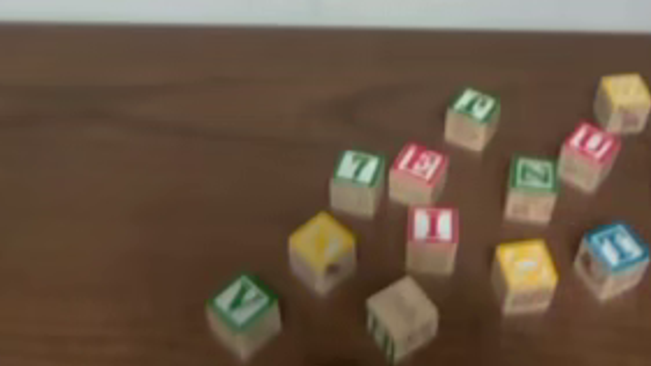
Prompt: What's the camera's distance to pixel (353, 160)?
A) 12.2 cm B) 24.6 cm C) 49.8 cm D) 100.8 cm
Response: C

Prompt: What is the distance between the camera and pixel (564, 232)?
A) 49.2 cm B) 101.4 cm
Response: A

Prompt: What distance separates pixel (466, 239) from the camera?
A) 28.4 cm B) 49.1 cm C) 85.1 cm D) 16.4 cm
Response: B

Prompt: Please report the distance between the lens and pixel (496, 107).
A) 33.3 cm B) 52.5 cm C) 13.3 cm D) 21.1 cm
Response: B

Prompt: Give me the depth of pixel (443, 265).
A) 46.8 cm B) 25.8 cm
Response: A

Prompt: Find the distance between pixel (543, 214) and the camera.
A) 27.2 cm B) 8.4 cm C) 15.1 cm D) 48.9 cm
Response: D

